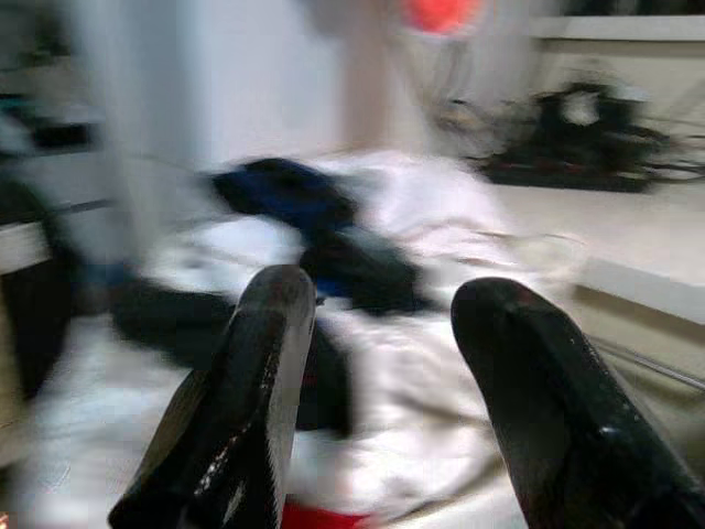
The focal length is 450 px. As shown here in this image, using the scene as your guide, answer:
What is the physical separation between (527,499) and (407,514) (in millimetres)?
138

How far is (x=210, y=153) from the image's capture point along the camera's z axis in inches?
15.60

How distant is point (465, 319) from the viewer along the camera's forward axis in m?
0.095

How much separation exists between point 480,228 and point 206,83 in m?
0.254

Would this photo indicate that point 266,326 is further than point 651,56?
No

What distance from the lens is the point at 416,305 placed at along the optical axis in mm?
249

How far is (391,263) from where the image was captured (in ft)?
0.807

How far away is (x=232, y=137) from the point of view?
1.333ft

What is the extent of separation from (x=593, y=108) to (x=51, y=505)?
0.885 meters

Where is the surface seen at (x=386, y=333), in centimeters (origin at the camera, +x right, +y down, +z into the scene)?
(2.0, 3.8, 21.9)

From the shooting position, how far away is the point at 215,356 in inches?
2.64

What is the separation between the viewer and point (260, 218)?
0.271 m

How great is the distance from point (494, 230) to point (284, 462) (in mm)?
276

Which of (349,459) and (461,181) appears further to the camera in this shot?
(461,181)

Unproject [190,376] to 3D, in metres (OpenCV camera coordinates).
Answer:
(-0.023, 0.018, 0.066)

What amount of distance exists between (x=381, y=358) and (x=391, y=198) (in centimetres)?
12.1

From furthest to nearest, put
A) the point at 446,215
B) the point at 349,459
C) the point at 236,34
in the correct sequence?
the point at 236,34 → the point at 446,215 → the point at 349,459

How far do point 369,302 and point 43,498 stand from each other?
16.6 centimetres

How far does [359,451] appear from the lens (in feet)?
0.586

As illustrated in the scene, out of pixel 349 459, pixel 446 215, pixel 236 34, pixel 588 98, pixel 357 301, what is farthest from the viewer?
pixel 588 98

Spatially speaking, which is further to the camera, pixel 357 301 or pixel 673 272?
pixel 673 272

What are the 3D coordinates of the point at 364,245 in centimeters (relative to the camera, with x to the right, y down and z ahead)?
(1.0, -0.6, 24.7)

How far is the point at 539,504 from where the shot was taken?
2.69 inches
